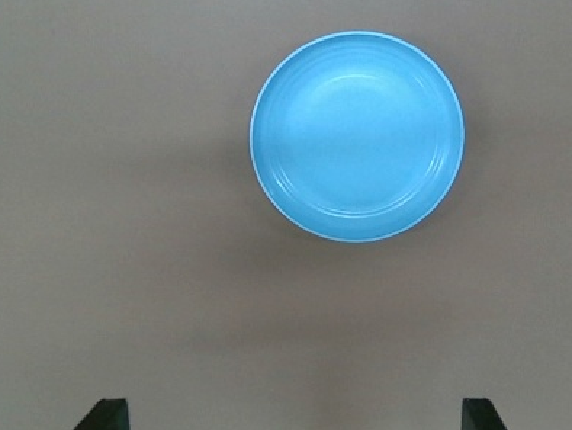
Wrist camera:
Measured at the fingertips, my distance to the plate at 354,119 is 395 millimetres.
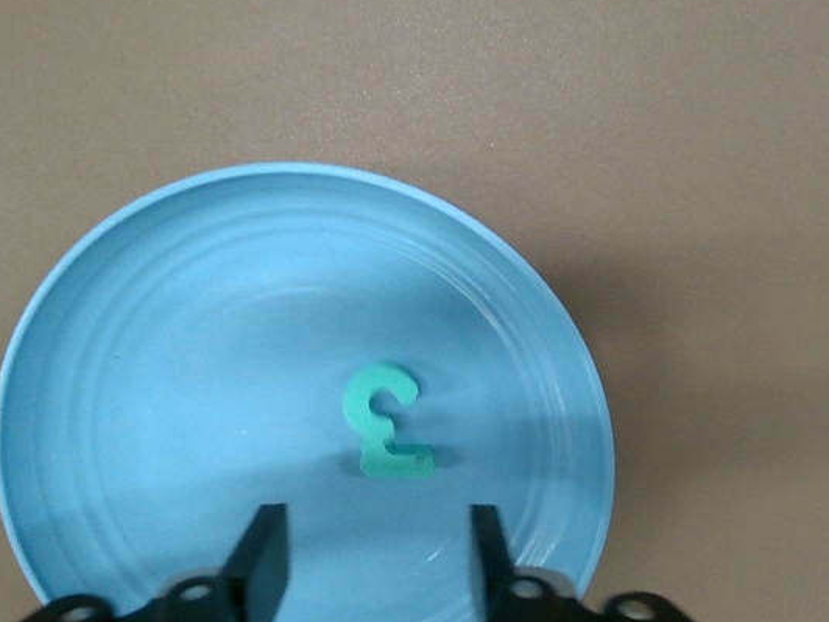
Measured at the fingertips, my distance to the blue plate at 183,359 is 93 millimetres.
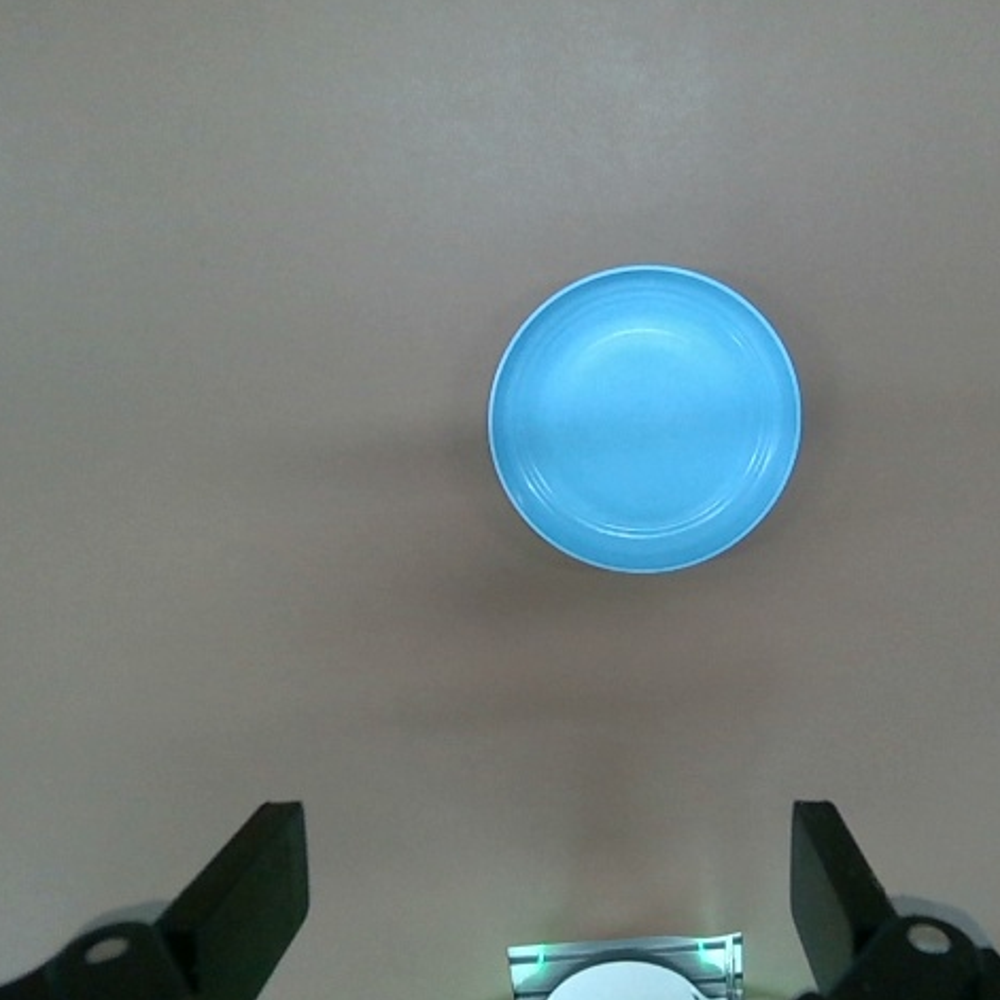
Measured at the fingertips, my distance to the blue plate at 646,391 is 397 millimetres.
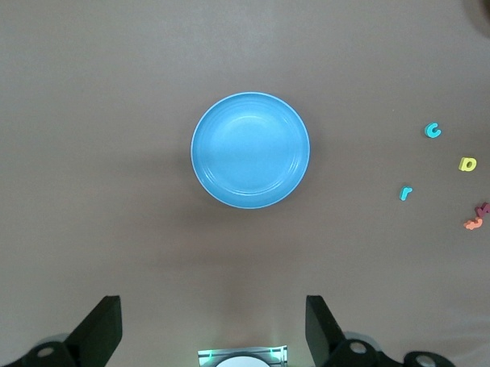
Measured at the fingertips, my distance to the blue plate at 250,148 is 397 millimetres.
